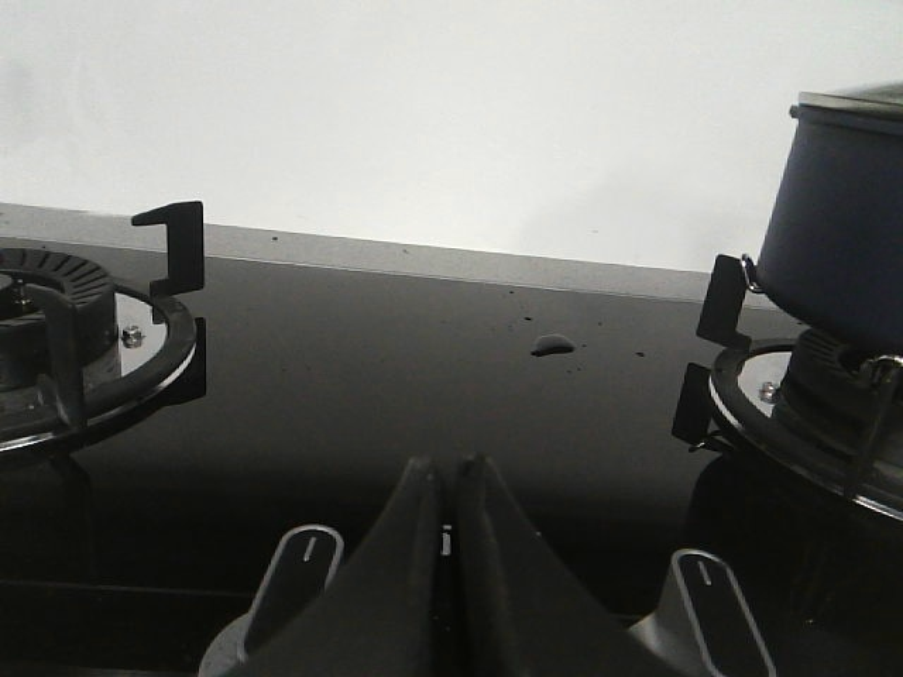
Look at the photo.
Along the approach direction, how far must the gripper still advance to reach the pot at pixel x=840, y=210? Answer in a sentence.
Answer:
The gripper's remaining advance to be level with the pot at pixel x=840, y=210 is 174 mm.
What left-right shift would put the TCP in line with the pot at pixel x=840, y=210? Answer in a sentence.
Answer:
The side-to-side move that centers the gripper on the pot at pixel x=840, y=210 is 156 mm right.
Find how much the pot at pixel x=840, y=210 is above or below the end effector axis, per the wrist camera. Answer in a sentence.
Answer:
On the wrist cam picture, the pot at pixel x=840, y=210 is away from where the fingers aim, vertically, by 12 mm up.
